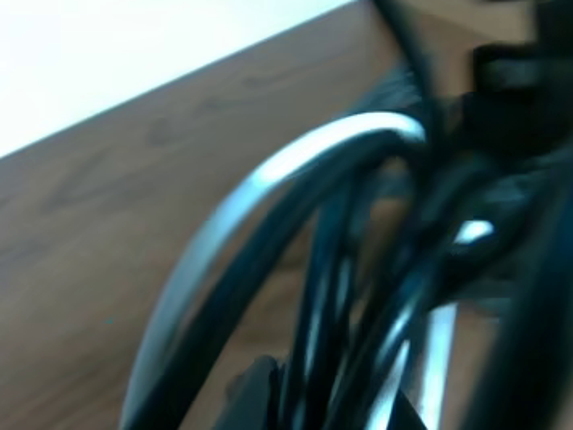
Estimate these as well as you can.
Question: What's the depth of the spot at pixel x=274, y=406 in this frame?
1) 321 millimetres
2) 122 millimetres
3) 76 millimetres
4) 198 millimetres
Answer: 3

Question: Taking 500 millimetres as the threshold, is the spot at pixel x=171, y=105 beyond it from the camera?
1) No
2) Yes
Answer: 2

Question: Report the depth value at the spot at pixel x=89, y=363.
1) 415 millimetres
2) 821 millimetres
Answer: 1

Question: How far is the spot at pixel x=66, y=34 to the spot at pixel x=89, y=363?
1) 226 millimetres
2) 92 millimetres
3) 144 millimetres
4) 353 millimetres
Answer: 4

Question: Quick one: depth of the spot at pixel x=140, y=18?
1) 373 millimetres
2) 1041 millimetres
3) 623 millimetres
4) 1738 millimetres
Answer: 3

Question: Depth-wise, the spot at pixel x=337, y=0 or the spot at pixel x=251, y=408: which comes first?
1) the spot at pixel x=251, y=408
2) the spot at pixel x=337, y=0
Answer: 1

